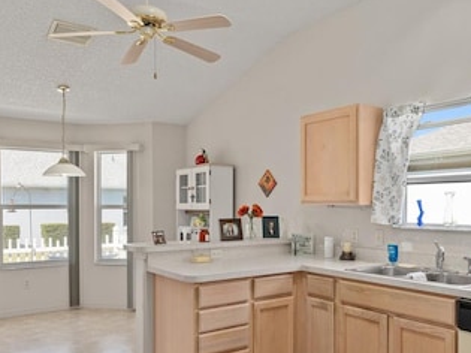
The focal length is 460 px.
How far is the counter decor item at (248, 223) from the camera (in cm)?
450.0
